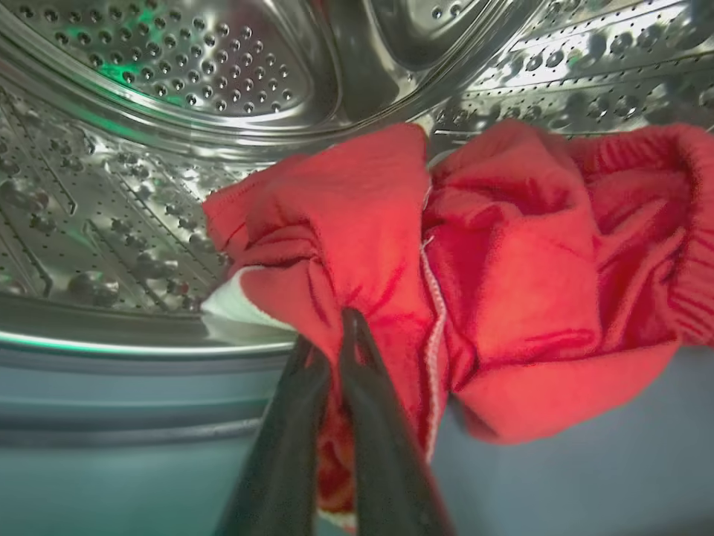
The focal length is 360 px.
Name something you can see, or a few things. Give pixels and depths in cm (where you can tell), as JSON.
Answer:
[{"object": "grey-blue rubber gasket", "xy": [44, 403], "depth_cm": 11.6}, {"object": "perforated steel drum", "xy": [82, 187]}]

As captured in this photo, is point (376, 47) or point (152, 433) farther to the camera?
point (376, 47)

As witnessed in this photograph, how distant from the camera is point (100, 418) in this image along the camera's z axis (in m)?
0.12

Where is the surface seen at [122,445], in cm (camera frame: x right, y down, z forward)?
(-8.3, 6.3, 11.7)

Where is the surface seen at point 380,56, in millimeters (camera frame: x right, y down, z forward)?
(20, -183, 319)

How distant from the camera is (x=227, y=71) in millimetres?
316

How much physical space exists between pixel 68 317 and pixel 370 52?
301mm

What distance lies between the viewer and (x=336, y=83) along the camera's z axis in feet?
1.11

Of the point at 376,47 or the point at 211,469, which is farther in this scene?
the point at 376,47

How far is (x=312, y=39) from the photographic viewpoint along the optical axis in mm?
309

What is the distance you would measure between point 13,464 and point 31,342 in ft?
0.15

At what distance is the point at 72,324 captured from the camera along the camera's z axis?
140mm

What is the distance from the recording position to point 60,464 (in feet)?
0.35

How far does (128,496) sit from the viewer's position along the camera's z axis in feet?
0.35

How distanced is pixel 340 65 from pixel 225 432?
0.31 metres

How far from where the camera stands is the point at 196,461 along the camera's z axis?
12.2 cm

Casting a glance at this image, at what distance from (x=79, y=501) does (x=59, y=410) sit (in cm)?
3.4
